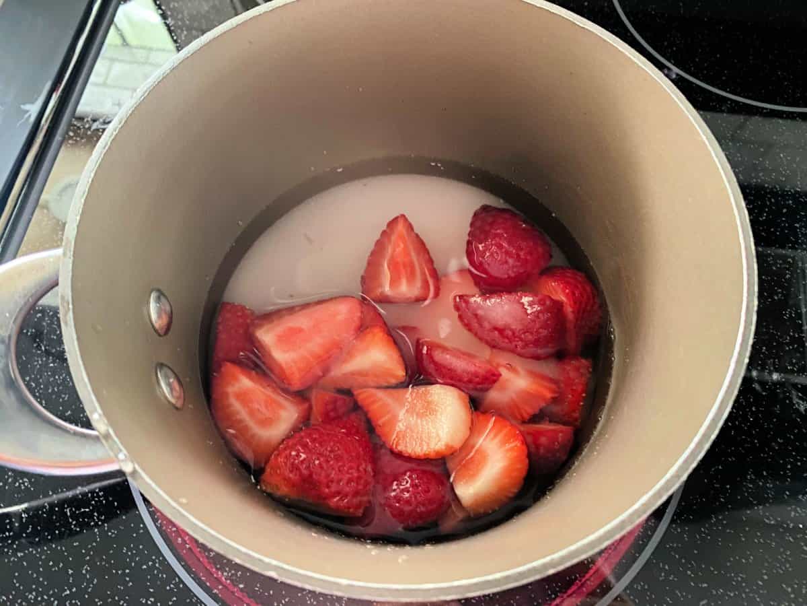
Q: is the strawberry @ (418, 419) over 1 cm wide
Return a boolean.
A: True
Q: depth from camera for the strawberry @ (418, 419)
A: I'd estimate 34.6 cm.
